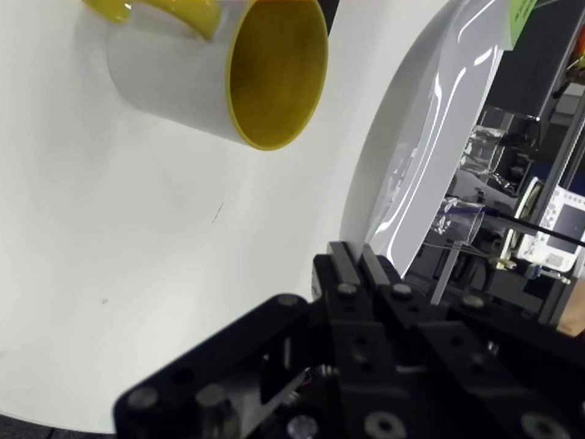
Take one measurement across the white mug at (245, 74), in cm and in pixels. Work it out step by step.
Physical span ~ 12.2 cm
Opposite edges: (111, 74), (325, 74)
Apparent span = 325 - 111 = 214 px
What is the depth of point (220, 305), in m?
0.418
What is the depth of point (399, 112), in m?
0.162
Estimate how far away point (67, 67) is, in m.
0.234
